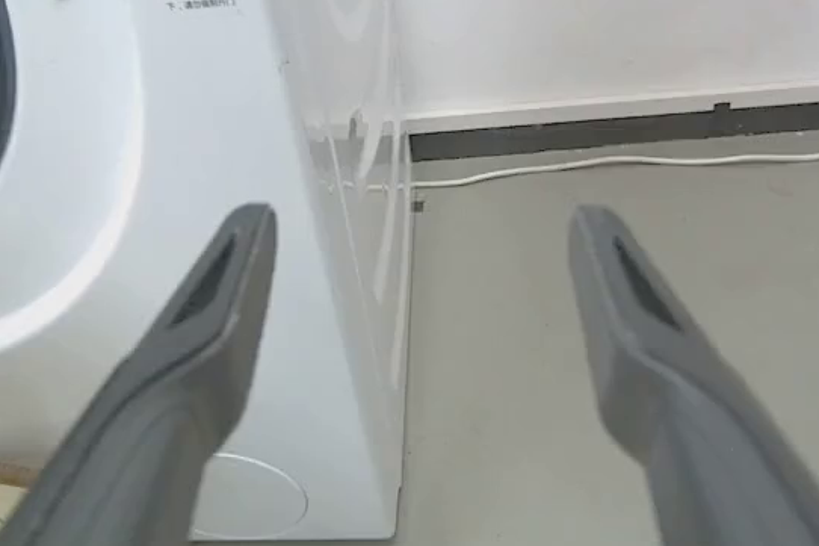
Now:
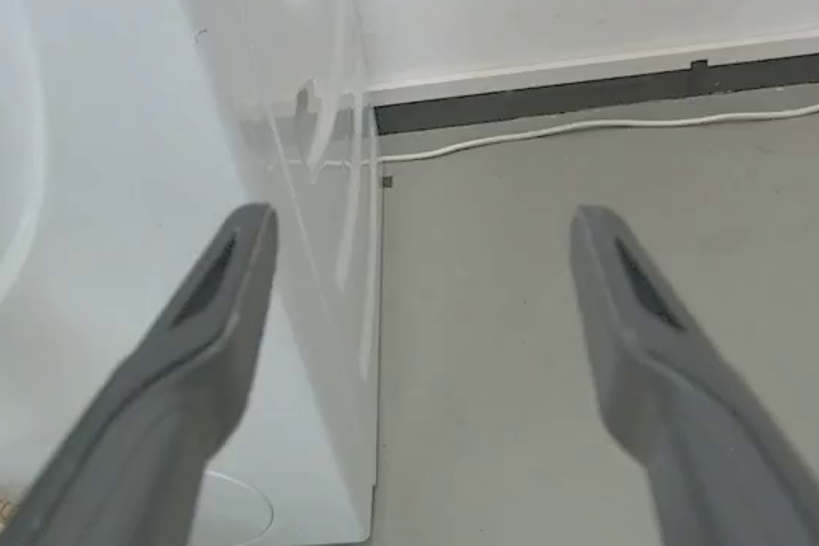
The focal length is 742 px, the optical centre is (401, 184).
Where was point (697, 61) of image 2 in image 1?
[720, 103]
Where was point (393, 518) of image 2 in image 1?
[417, 519]
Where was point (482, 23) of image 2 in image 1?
[516, 60]
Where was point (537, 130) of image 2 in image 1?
[564, 164]
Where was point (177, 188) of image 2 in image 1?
[251, 196]
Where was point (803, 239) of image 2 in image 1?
[816, 277]
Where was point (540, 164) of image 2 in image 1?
[565, 195]
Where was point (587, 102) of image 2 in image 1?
[612, 138]
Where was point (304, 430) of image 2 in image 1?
[342, 424]
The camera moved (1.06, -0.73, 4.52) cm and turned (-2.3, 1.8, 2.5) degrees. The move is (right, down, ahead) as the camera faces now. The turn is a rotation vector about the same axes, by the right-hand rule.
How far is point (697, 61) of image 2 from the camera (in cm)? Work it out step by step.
Match in image 1: (720, 103)
Lens distortion: small
Without the rotation = (720, 103) rotated by (2.3, -1.8, -2.5) degrees = (690, 61)
Disparity in x = 690 − 697 = -7 px, too small to triangulate
Estimated depth ≈ 85.9 cm
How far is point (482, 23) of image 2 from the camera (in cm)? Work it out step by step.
Match in image 1: (516, 60)
Lens distortion: small
Without the rotation = (516, 60) rotated by (2.3, -1.8, -2.5) degrees = (487, 25)
Disparity in x = 487 − 482 = 5 px, too small to triangulate
Estimated depth ≈ 85.1 cm
